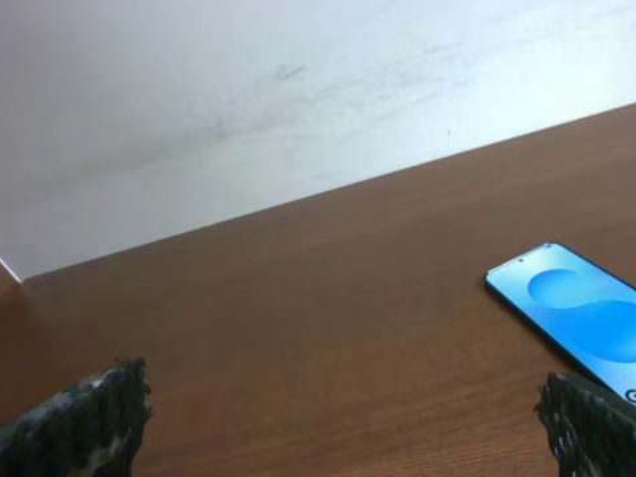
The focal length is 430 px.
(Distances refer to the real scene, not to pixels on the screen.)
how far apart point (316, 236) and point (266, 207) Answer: The distance separating point (316, 236) and point (266, 207) is roughly 0.152 meters.
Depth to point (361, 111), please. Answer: The z-distance from the camera to point (361, 111) is 0.579 meters.
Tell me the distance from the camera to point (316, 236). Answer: Point (316, 236) has a depth from the camera of 0.526 meters.
